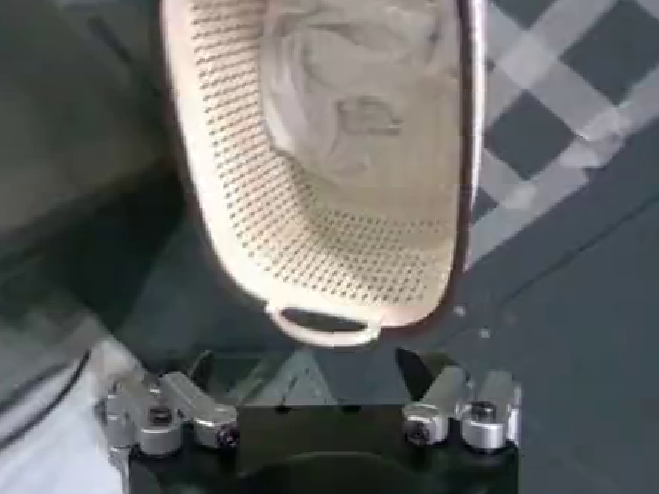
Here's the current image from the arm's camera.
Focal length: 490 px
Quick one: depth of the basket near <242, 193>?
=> Its depth is about 20.3 inches.
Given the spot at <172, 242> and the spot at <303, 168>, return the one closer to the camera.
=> That would be the spot at <303, 168>.
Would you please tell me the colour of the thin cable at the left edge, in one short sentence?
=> The cable is black.
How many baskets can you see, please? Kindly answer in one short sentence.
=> There is one basket.
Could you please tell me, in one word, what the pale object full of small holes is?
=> Basket
